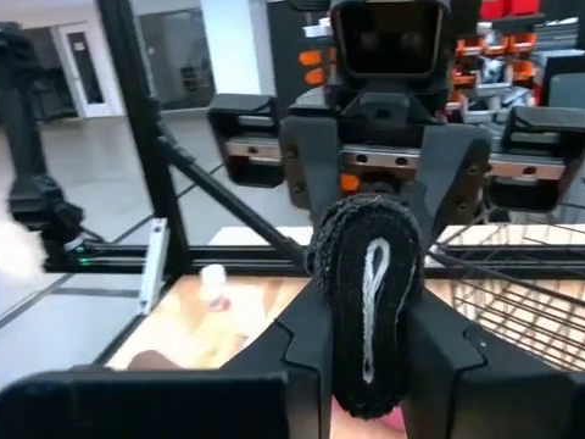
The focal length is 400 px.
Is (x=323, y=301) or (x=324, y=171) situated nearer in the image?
(x=323, y=301)

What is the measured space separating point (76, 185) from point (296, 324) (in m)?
3.298

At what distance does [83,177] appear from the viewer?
3092mm

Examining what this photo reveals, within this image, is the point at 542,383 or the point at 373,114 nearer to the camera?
the point at 542,383

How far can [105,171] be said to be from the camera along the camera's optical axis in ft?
10.401

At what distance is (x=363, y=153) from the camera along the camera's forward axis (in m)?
0.163

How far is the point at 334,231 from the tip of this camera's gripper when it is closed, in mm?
30

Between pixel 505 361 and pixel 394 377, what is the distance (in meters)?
0.028

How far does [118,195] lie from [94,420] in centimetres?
292.9

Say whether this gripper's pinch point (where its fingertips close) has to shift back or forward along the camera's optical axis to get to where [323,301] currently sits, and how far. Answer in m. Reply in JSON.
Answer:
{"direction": "back", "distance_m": 0.023}

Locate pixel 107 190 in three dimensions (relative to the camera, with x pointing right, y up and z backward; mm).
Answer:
(-1284, 199, -2830)

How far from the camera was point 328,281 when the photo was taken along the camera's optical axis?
0.084 meters

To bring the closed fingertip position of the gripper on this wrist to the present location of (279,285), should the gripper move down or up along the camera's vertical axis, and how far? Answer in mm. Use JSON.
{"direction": "down", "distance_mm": 63}

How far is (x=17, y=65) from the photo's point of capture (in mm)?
643

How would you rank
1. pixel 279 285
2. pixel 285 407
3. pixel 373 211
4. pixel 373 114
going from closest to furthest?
pixel 285 407 → pixel 373 211 → pixel 373 114 → pixel 279 285

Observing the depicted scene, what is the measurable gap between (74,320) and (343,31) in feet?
6.276

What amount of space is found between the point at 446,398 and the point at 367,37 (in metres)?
0.140

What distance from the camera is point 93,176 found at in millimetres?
3096

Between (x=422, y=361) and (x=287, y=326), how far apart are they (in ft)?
0.085

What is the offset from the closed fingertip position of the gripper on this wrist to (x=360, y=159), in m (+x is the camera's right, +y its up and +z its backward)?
(0.011, 0.045, -0.057)

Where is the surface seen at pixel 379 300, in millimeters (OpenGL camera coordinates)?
(19, -17, -83)

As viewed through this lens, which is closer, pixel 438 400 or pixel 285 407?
pixel 285 407

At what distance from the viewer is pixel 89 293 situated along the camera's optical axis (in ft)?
6.190

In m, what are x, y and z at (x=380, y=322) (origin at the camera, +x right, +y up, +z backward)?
(0.019, -0.022, -0.082)

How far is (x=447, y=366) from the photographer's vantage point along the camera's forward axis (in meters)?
0.059

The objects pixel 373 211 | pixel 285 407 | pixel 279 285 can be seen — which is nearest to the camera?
pixel 285 407

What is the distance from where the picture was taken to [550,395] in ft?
0.120
